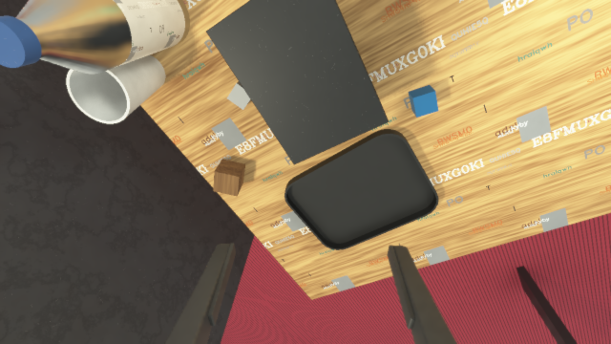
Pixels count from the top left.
Question: Need the closer of the bottle at pixel (91, 32) and the box at pixel (300, 73) to the camera.
Answer: bottle

Question: Let me know the depth of the cup at pixel (109, 93). Give it in millimetres. Roughly is fine. Just the number.
Answer: 368

Question: Tell me the distance from the viewpoint to the surface at (305, 85). Give it in millimetres. Roughly is fine. Just the number.
Answer: 308

Question: Give me the depth of the tray at pixel (363, 191). Give it in millimetres. Roughly is fine. Just the number.
Answer: 484

